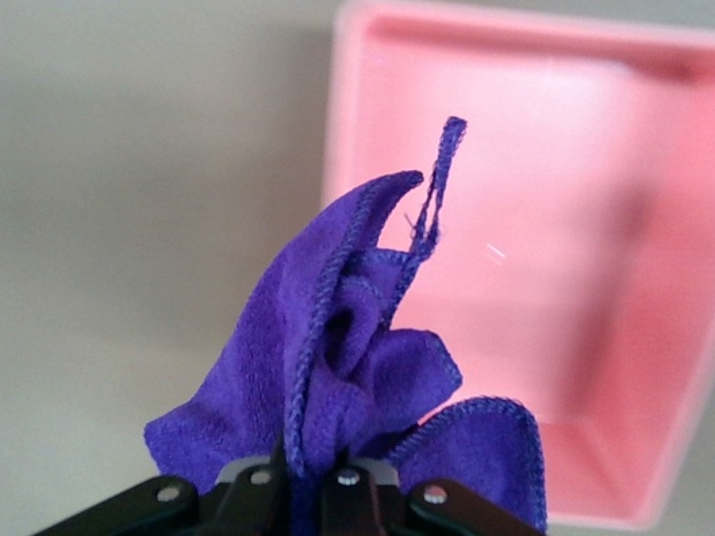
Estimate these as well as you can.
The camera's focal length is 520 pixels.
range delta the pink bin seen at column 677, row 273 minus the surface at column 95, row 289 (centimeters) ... -7
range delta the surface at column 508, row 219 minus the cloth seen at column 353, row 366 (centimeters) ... 24
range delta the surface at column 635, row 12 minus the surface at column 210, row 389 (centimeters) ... 17
